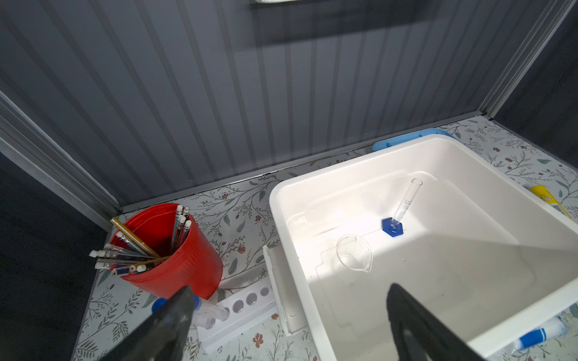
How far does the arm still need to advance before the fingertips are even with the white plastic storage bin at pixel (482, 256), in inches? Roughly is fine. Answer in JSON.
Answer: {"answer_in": 7}
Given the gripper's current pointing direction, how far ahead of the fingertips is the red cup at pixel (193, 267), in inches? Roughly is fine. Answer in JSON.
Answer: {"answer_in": 6}
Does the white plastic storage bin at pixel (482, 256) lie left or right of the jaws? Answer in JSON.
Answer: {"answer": "right"}
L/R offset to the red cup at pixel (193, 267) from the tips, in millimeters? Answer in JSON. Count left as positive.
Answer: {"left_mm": 137}
